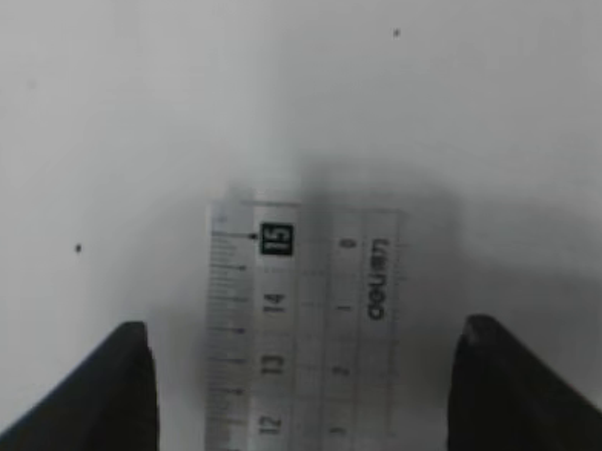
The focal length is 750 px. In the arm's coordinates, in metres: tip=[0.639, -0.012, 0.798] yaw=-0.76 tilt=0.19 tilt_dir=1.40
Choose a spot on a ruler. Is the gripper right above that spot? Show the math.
Ruler: at (304, 350)
Spot straight below the gripper: (300, 333)
Error right in the image ≈ 0.001 m
Error up in the image ≈ -0.003 m
Image right, in the arm's axes = (cos(yaw), sin(yaw)) = (cos(-0.76), sin(-0.76)) = (0.725, -0.689)
Image up, in the arm's axes = (-sin(yaw), cos(yaw)) = (0.689, 0.725)
Move = error right * image right + error up * image up = 0.001 * (0.725, -0.689) + (-0.003) * (0.689, 0.725) = (-0.001, -0.003) m
New position = tip + move = (0.639, -0.012) + (-0.001, -0.003) = (0.638, -0.015) m
Distance to move = sqrt((-0.001)^2 + (-0.003)^2) = 0.003 m
Lined up (within 0.02 m)? 0.003 < 0.02, so yes
